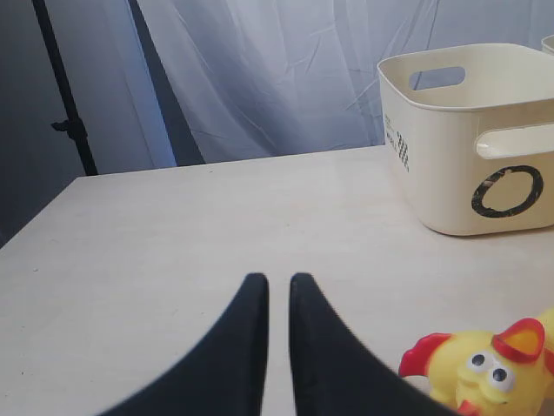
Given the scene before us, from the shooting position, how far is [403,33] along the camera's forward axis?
73.2 cm

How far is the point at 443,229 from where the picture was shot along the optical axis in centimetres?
44.8

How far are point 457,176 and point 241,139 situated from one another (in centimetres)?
61.7

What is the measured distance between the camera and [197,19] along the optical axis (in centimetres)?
80.8

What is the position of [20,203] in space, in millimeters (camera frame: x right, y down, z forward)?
(-645, -13, 1086)

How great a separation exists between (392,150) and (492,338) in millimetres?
328

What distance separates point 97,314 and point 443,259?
13.54 inches

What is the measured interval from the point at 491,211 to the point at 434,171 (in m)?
0.07

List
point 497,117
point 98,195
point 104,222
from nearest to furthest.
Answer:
1. point 497,117
2. point 104,222
3. point 98,195

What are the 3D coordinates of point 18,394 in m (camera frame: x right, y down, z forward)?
(-0.210, 0.152, 0.358)

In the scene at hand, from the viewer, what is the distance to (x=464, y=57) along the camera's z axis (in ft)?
1.88

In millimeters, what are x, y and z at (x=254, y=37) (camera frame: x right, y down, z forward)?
(-42, -319, 791)

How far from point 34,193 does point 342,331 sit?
3.776 ft

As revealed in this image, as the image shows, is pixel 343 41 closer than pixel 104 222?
No

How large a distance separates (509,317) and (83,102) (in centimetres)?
97.4

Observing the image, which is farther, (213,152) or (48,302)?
(213,152)

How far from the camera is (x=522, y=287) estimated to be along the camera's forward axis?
1.241 feet

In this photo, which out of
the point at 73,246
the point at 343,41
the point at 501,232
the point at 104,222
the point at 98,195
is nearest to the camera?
the point at 501,232

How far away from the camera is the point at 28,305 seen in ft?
1.50

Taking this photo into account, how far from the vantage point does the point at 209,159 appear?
100.2 cm

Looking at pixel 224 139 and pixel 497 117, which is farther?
pixel 224 139

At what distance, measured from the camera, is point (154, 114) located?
3.290 feet

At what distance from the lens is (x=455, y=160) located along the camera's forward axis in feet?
1.30
